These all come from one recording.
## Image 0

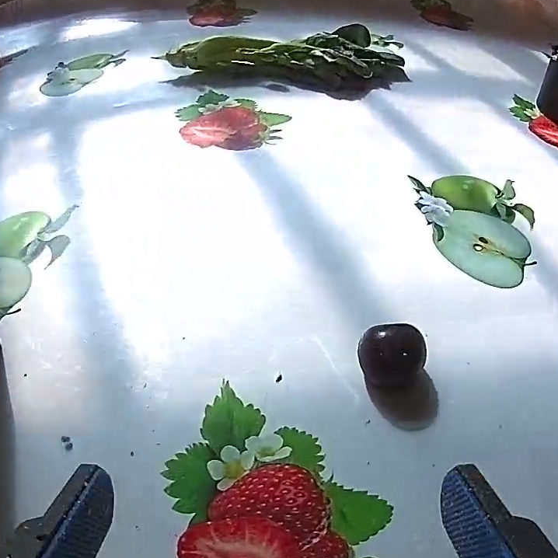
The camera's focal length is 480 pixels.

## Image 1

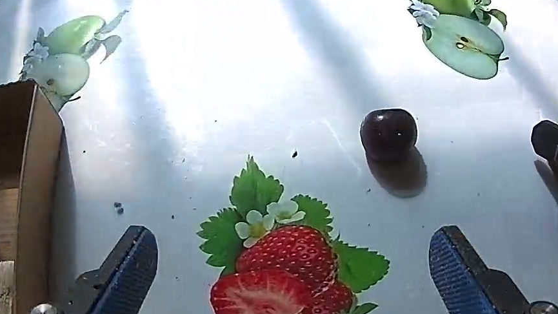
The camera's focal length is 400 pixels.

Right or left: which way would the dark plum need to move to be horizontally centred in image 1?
left
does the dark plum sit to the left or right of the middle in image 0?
right
